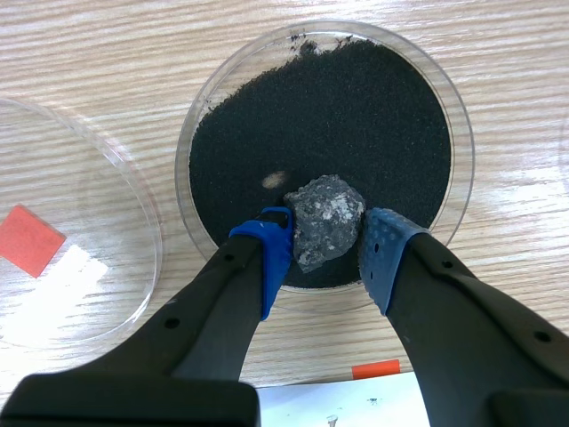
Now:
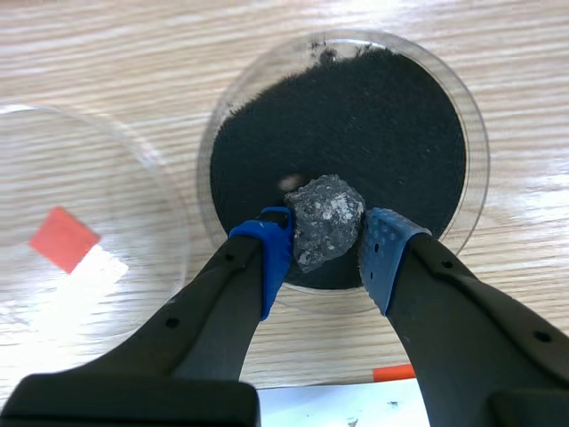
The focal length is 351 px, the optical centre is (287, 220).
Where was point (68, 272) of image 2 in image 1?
[32, 274]
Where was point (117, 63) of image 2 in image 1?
[78, 52]
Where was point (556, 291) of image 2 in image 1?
[531, 284]
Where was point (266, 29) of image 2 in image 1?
[236, 18]
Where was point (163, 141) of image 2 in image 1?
[129, 136]
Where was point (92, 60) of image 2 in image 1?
[49, 49]
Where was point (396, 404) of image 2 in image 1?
[376, 401]
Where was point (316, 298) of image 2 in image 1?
[293, 296]
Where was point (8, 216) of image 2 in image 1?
out of view
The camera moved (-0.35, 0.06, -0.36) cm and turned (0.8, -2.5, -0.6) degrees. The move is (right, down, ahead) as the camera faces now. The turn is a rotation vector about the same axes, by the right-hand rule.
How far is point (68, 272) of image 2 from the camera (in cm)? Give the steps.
Same point in image 1: (32, 274)
Lens distortion: small
Corrected for the turn = (32, 274) rotated by (-0.8, 2.5, 0.6) degrees = (54, 275)
Shift in x = 54 - 68 = -14 px
Pixels from centre = 54 - 287 = -233 px
Depth = (focal length * move right - pixels from centre * move ahead) / shift = (351 * (-0.35) - (-233) * (-0.36)) / (-14) = (-122.85 - 83.88) / (-14) = -206.73 / (-14) = 14.8 cm
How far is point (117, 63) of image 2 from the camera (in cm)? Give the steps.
Same point in image 1: (78, 52)
Lens distortion: small
Corrected for the turn = (78, 52) rotated by (-0.8, 2.5, 0.6) degrees = (101, 60)
Shift in x = 101 - 117 = -16 px
Pixels from centre = 101 - 287 = -186 px
Depth = (focal length * move right - pixels from centre * move ahead) / shift = (351 * (-0.35) - (-186) * (-0.36)) / (-16) = (-122.85 - 66.96) / (-16) = -189.81 / (-16) = 11.9 cm
